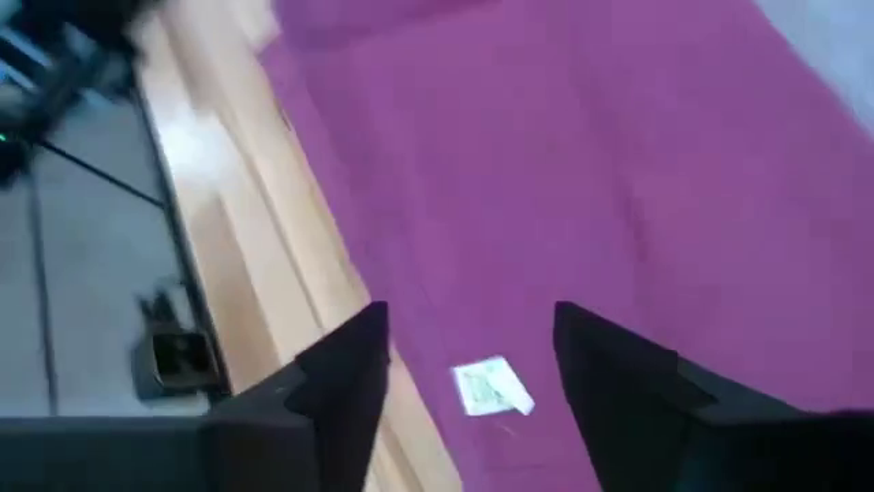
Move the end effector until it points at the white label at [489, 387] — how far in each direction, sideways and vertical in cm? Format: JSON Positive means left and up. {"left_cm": -1.9, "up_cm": -9.5}
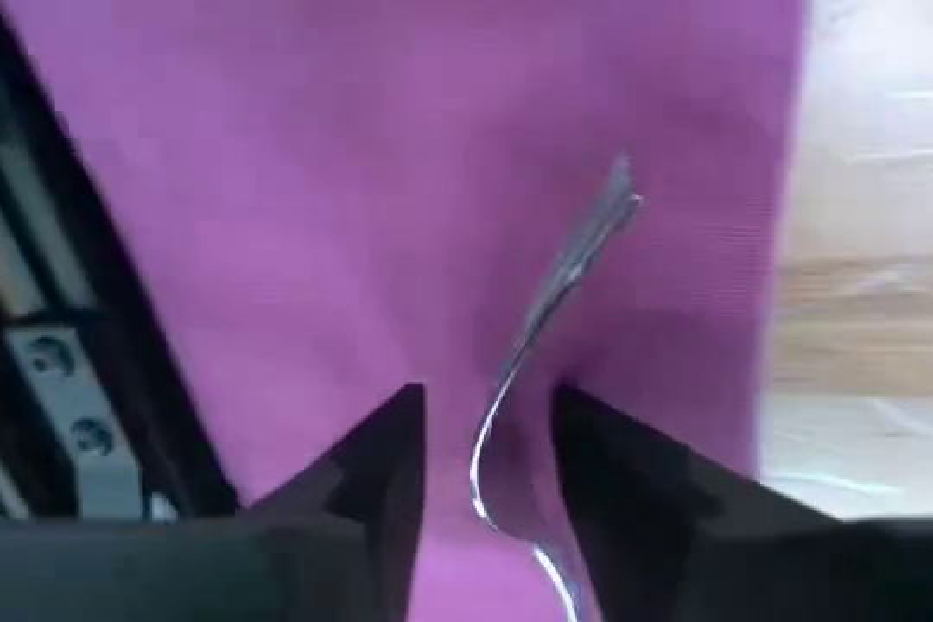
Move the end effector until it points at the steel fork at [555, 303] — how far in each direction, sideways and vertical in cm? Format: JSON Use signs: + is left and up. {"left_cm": -0.9, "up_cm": 2.4}
